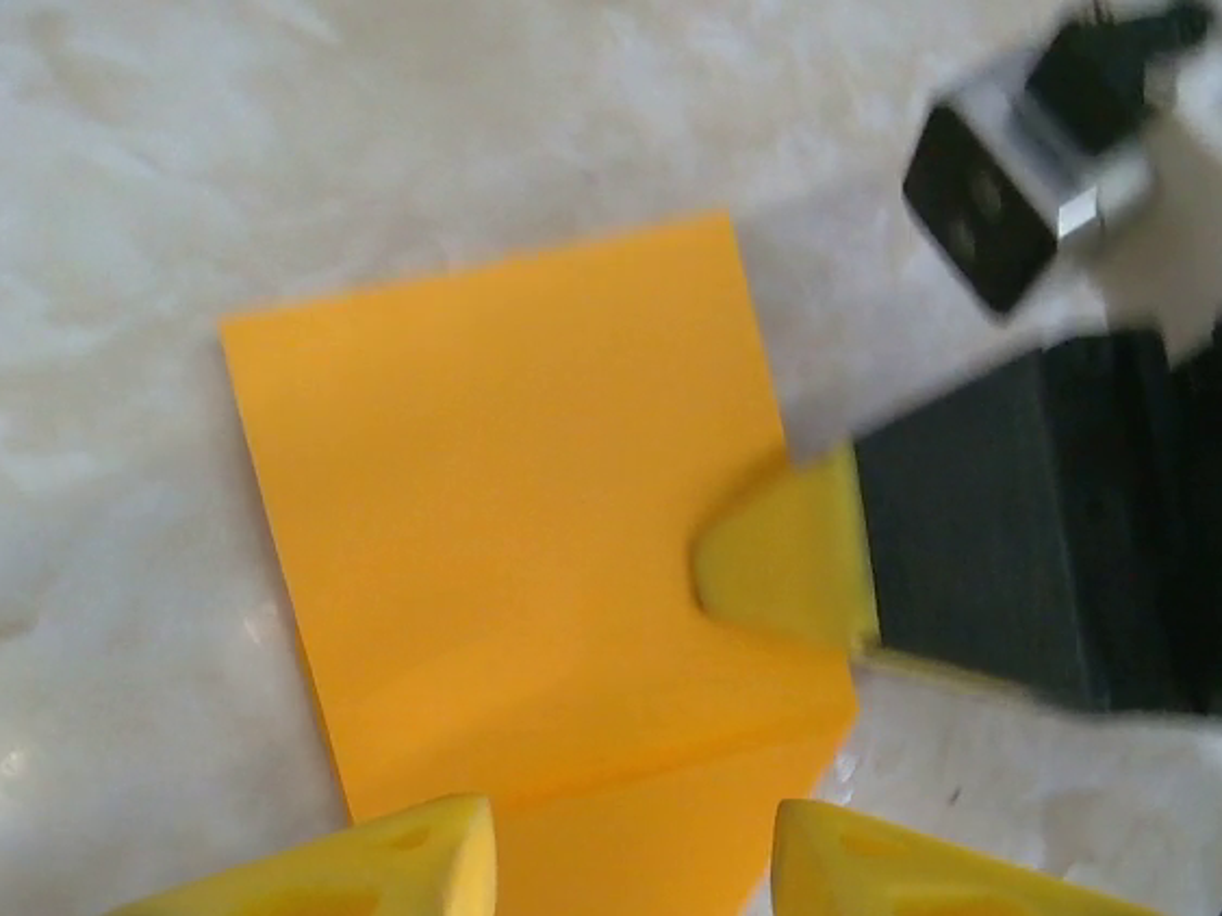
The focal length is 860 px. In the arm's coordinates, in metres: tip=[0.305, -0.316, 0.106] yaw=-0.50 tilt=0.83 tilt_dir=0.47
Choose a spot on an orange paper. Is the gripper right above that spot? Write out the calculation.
Orange paper: at (495, 454)
Where the gripper would land: (417, 783)
Offset right in the picture ≈ 0.007 m
Offset up in the picture ≈ 0.061 m
Picture right, in the arm's axes = (cos(yaw), sin(yaw)) = (cos(-0.50), sin(-0.50)) = (0.878, -0.479)
Picture up, in the arm's axes = (-sin(yaw), cos(yaw)) = (0.479, 0.878)
Move = offset right · picture right + offset up · picture up = 0.007 · (0.878, -0.479) + 0.061 · (0.479, 0.878) = (0.035, 0.050) m
Target = tip + move = (0.305, -0.316) + (0.035, 0.050) = (0.340, -0.266) m
Distance to move = √(0.035² + 0.050²) = 0.061 m
Lined up (within 0.02 m)? 0.061 ≥ 0.02, so no
